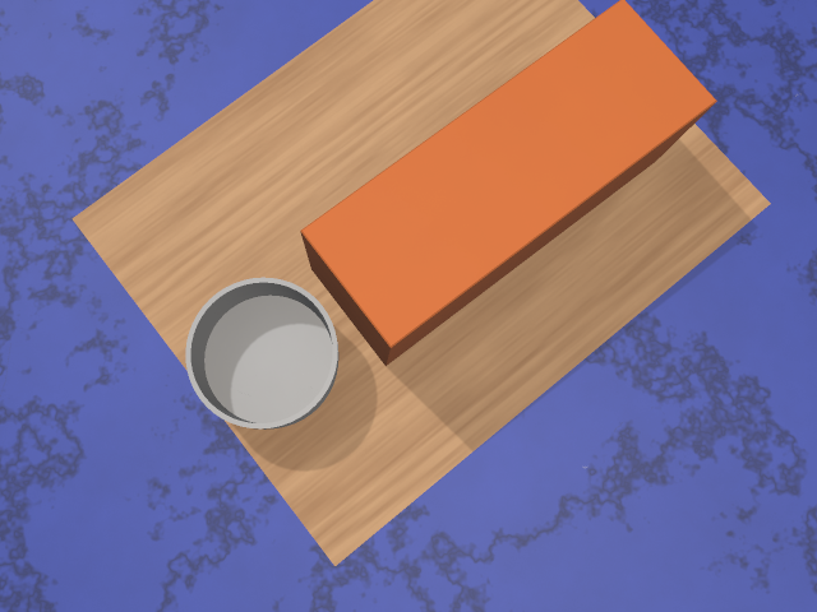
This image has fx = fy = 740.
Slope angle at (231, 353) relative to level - 0 degrees
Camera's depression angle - 79 degrees
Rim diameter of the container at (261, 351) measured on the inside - 0.080 meters
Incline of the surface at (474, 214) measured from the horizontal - 0 degrees
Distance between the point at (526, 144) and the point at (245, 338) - 0.199 meters
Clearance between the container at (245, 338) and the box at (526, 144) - 0.011 meters
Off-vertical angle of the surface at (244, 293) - 2 degrees
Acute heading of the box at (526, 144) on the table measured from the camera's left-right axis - 38 degrees
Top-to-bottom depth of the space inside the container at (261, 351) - 0.033 meters
